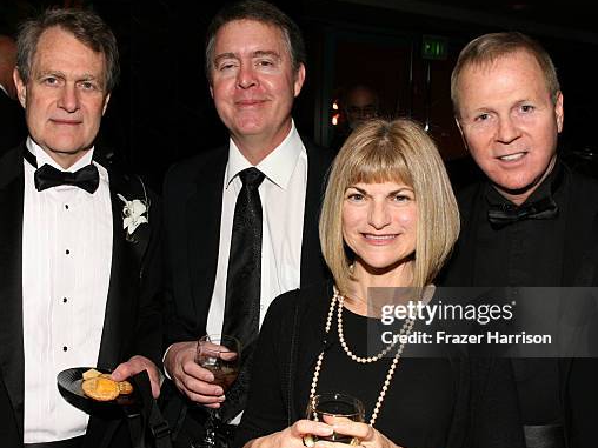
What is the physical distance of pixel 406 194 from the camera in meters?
1.87

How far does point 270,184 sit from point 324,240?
612 mm

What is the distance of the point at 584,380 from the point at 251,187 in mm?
1328

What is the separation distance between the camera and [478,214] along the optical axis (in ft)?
7.91

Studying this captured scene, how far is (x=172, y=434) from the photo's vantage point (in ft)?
8.08

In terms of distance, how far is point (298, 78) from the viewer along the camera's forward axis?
8.87 ft

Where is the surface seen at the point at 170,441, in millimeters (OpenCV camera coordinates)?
(-421, 712, 2146)

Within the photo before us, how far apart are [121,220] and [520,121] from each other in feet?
4.74

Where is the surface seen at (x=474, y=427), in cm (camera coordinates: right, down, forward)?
(46, 54, 173)

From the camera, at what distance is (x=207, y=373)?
2085 millimetres

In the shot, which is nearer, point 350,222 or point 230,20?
point 350,222

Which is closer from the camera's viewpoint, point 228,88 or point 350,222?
point 350,222

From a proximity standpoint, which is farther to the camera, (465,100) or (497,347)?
(465,100)

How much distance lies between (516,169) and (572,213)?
0.23 metres

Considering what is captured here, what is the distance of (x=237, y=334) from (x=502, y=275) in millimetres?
958

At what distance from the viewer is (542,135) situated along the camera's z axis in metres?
2.21

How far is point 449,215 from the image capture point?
1908mm

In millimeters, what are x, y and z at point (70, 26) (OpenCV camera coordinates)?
(-796, -687, 2310)

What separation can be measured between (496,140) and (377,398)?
978 millimetres

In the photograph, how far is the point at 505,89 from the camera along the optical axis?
2.20 m

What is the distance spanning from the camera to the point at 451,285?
219cm
